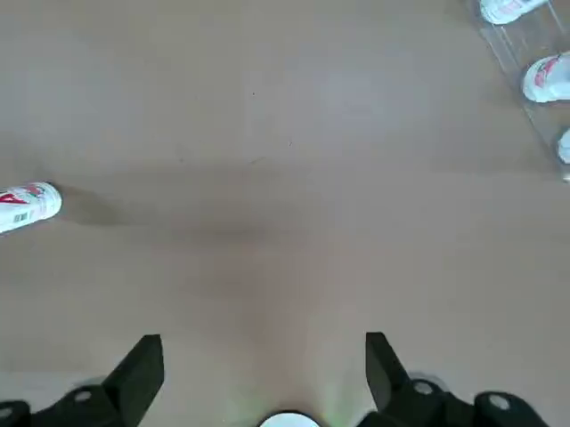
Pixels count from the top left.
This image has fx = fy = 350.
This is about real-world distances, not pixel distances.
Prompt: Estimate the distance that separates pixel [10, 157] and pixel [266, 78]. Tell me briefly.
Response: Approximately 18.8 inches.

Prompt: What's nearer the camera in this picture, pixel [260, 374] or pixel [266, 78]? Tell me briefly.
Response: Pixel [266, 78] is nearer the lens.

Prompt: Checking: how far is pixel [318, 360] from my camera right now? Tell me briefly.
Response: Somewhere near 26.8 inches.

Prompt: What's the depth to pixel [259, 204]? Tell me briefly.
Response: The camera is 24.0 inches from pixel [259, 204].

